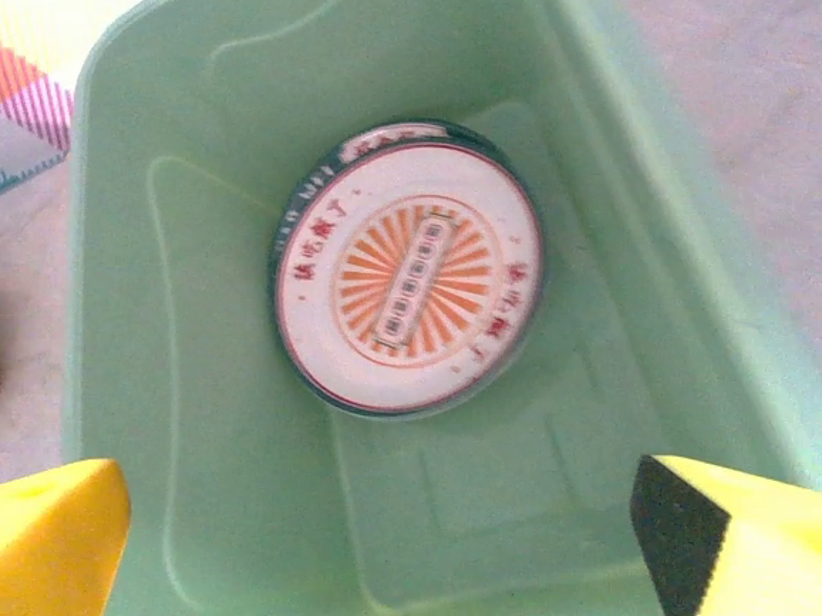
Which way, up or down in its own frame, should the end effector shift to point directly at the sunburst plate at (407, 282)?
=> down
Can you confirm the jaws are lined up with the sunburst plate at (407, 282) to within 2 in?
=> No.
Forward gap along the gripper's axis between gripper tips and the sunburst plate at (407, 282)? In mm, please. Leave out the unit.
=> 240
